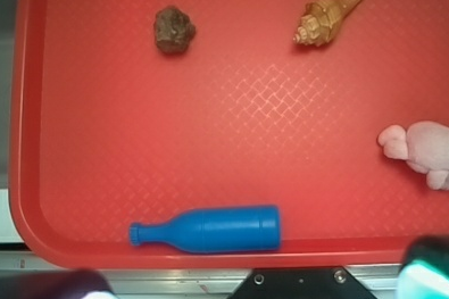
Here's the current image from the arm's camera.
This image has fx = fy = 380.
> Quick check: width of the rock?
Somewhere near 3.1 cm.
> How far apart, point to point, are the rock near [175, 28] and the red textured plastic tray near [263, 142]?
Just about 11.0 cm.
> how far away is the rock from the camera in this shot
Depth: 28.6 cm.
